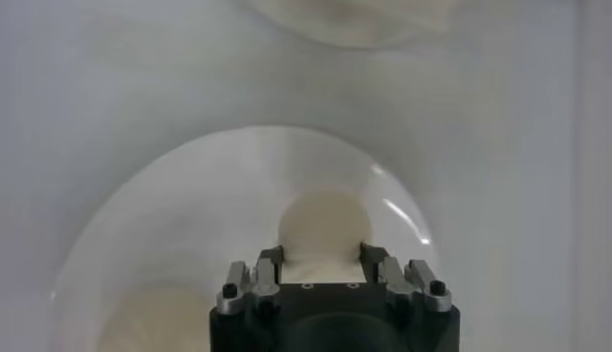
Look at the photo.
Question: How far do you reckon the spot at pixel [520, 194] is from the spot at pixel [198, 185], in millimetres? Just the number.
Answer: 329

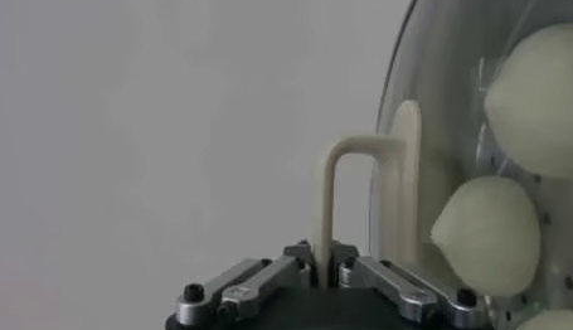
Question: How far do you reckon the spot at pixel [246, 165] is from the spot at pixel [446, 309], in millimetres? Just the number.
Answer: 371

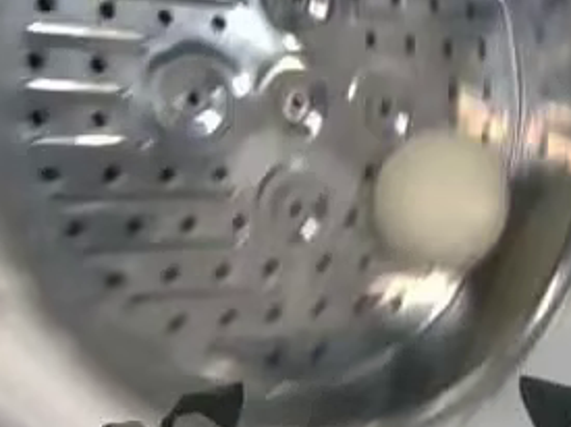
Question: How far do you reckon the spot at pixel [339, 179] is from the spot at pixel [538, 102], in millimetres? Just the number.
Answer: 112

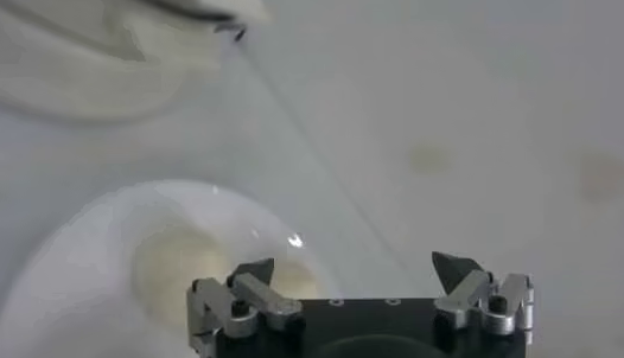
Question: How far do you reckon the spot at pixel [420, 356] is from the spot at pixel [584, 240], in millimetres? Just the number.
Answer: 561

